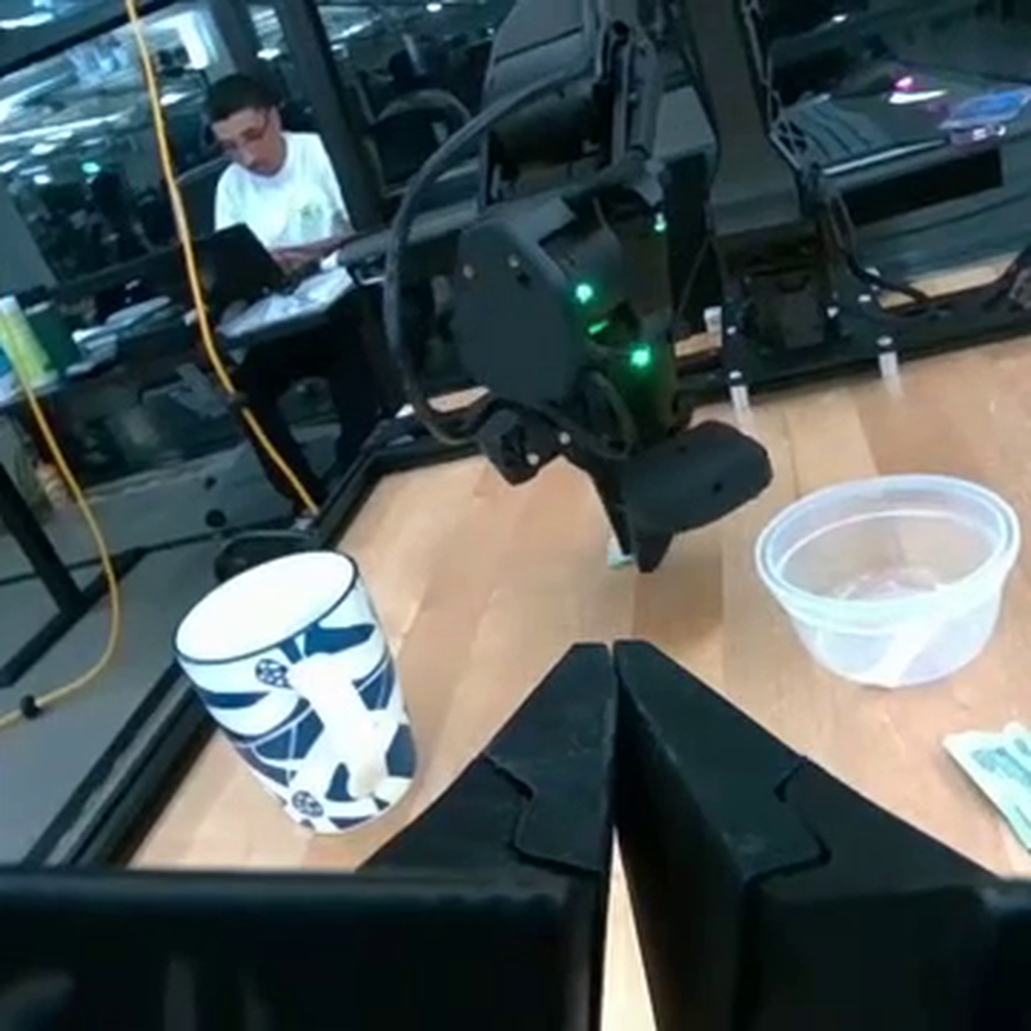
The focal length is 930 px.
- the wider translucent plastic cup real width (mm): 90
- the wider translucent plastic cup distance from viewpoint (mm): 438
